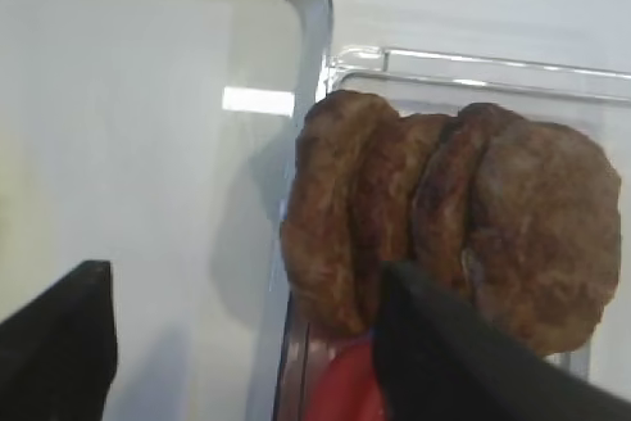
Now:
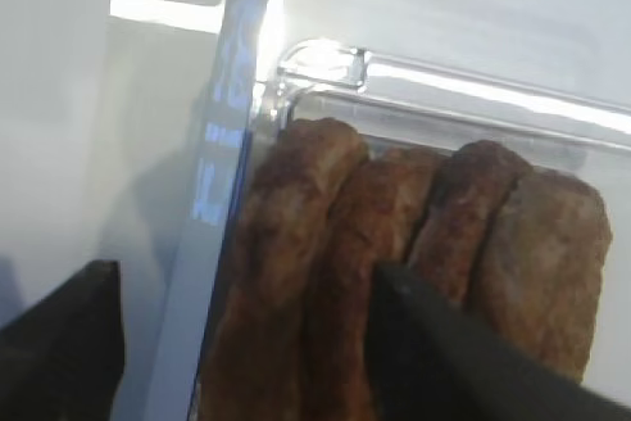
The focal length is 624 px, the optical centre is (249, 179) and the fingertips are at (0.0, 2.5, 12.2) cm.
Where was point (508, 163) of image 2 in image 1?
[498, 113]
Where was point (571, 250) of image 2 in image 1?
[543, 161]
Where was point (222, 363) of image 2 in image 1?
[290, 217]
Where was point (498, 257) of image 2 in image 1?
[486, 167]
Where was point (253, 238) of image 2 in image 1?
[304, 143]
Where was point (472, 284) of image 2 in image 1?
[469, 186]
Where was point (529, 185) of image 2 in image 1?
[514, 126]
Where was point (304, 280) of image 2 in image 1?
[343, 178]
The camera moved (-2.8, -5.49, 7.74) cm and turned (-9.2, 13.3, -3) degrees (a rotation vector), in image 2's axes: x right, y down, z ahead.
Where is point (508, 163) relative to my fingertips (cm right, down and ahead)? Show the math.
Match in image 1: (498, 113)
Lens distortion: small
Without the rotation = (498, 113) rotated by (9.2, -13.3, 3) degrees = (352, 25)
Shift in x = 352 - 508 = -156 px
Pixels from centre = 352 - 249 = 103 px
Depth = (focal length * move right - pixels from centre * move ahead) / shift = (624 * (-2.8) - 103 * 7.74) / (-156) = (-1747.2 - 797.22) / (-156) = -2544.42 / (-156) = 16.3 cm
Right of the camera = (x - centre x) * depth / focal length = (508 - 249) * 16.3 / 624 = 6.8 cm
Down from the camera = (y - centre y) * depth / focal length = (163 - 179) * 16.3 / 624 = -0.4 cm
Offset = (right, down, depth) - fingertips = (6.8, -0.4, 16.3) - (0.0, 2.5, 12.2) = (6.8, -2.9, 4.1) cm
Between the fingers? no
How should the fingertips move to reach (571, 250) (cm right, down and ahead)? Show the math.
Match in image 1: (543, 161)
Lens distortion: small
Without the rotation = (543, 161) rotated by (9.2, -13.3, 3) degrees = (387, 75)
Shift in x = 387 - 571 = -184 px
Pixels from centre = 387 - 249 = 138 px
Depth = (focal length * move right - pixels from centre * move ahead) / shift = (624 * (-2.8) - 138 * 7.74) / (-184) = (-1747.2 - 1068.12) / (-184) = -2815.32 / (-184) = 15.3 cm
Right of the camera = (x - centre x) * depth / focal length = (571 - 249) * 15.3 / 624 = 7.9 cm
Down from the camera = (y - centre y) * depth / focal length = (250 - 179) * 15.3 / 624 = 1.7 cm
Offset = (right, down, depth) - fingertips = (7.9, 1.7, 15.3) - (0.0, 2.5, 12.2) = (7.9, -0.8, 3.1) cm
Between the fingers? no
